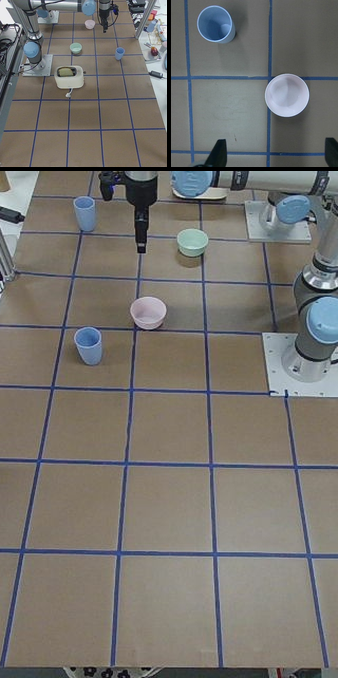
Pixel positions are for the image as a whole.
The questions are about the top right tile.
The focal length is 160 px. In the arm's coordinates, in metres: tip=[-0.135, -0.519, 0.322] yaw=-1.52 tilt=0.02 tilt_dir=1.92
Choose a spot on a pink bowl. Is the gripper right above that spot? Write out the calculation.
Pink bowl: pixel (287, 94)
Where the gripper would land: (268, 91)
Offset right in the picture ≈ 0.055 m
Offset up in the picture ≈ -0.012 m
Picture right, in the arm's axes = (cos(yaw), sin(yaw)) = (cos(-1.52), sin(-1.52)) = (0.051, -0.999)
Picture up, in the arm's axes = (-sin(yaw), cos(yaw)) = (0.999, 0.051)
Move = offset right × picture right + offset up × picture up = 0.055 × (0.051, -0.999) + (-0.012) × (0.999, 0.051) = (-0.009, -0.056) m
Goal = tip + move = (-0.135, -0.519) + (-0.009, -0.056) = (-0.144, -0.575) m
Length of the move = √((-0.009)² + (-0.056)²) = 0.057 m
Lined up (within 0.02 m)? 0.057 ≥ 0.02, so no
